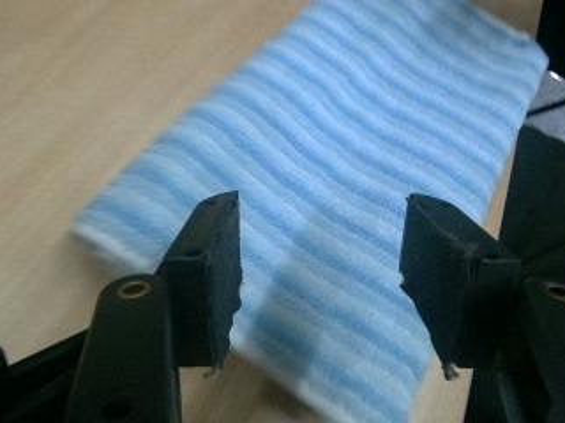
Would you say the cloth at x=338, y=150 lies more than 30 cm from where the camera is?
no

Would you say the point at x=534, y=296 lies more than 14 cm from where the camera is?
no

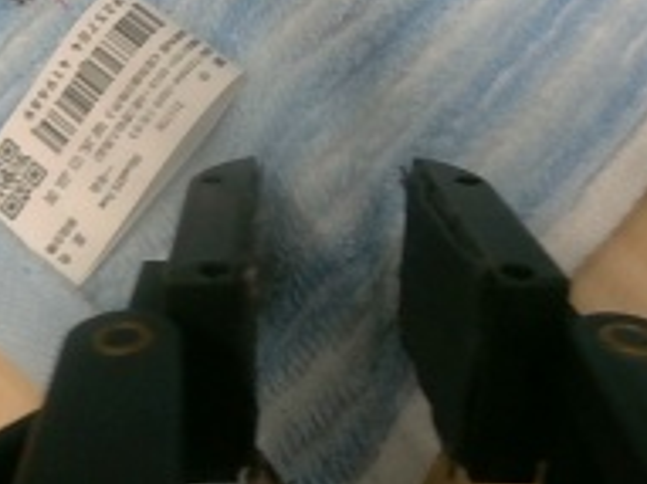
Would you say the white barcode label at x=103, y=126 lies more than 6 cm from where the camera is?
yes

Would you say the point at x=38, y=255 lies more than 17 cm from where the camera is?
no

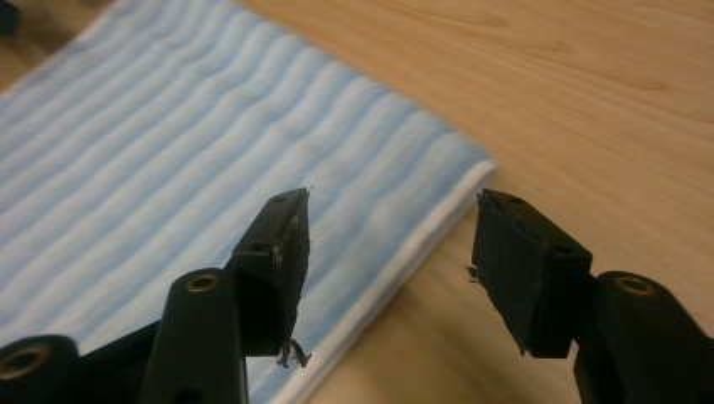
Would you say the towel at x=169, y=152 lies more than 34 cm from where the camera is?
no

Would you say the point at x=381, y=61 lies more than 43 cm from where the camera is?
no

